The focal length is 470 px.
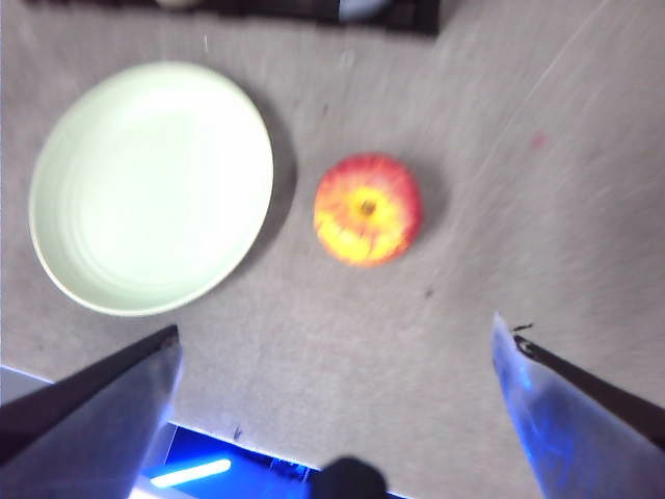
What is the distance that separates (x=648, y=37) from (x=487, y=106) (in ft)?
0.394

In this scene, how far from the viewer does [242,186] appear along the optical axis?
36.6cm

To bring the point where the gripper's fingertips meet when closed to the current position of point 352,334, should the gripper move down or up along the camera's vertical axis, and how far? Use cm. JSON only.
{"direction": "down", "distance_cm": 3.4}

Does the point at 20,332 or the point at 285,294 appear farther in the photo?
the point at 20,332

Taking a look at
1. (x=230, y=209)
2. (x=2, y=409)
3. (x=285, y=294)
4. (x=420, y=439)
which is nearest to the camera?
(x=2, y=409)

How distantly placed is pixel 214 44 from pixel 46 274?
0.237 meters

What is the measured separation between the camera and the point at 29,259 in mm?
389

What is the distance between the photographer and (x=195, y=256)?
359 millimetres

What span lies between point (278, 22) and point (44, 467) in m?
0.391

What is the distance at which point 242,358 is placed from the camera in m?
0.336

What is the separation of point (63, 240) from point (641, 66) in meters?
0.447

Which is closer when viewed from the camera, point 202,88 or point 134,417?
point 134,417

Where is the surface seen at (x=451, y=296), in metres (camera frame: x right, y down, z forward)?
(0.075, 0.033, 0.318)

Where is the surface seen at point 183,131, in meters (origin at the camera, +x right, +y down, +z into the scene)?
(-0.130, -0.096, 0.388)

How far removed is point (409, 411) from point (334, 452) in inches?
2.24

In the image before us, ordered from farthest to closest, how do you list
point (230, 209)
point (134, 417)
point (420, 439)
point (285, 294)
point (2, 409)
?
point (230, 209), point (285, 294), point (420, 439), point (134, 417), point (2, 409)

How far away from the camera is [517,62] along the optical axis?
0.345 meters

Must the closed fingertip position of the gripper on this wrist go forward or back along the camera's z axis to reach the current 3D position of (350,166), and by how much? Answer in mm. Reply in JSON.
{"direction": "forward", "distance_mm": 152}

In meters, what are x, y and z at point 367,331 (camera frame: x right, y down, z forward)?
(0.018, 0.058, 0.324)

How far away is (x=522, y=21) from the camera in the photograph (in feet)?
1.156

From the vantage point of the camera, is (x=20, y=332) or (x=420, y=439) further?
(x=20, y=332)

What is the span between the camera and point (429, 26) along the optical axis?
1.156 feet

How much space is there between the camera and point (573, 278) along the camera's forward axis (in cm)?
30.6

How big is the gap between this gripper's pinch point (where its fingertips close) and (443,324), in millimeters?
195

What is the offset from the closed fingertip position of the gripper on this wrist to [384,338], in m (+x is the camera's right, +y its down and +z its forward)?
(0.030, 0.036, 0.186)

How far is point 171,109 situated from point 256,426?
0.862ft

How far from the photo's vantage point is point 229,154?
37.5 cm
